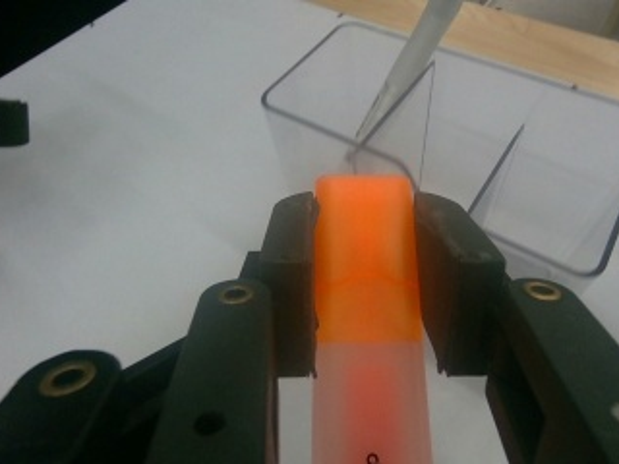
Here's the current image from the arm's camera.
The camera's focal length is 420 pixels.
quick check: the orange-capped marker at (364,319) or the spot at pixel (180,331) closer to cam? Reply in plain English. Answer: The closer one is the orange-capped marker at (364,319).
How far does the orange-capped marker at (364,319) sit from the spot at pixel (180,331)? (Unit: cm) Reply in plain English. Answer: I'd say 15.9 centimetres.
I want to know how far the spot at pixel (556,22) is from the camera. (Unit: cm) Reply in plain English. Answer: 145.9 centimetres, roughly.
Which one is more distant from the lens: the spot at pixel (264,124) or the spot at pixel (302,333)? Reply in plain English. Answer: The spot at pixel (264,124) is the more distant one.
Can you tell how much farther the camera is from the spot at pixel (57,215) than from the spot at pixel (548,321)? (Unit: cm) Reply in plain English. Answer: It's 21.4 centimetres deeper.
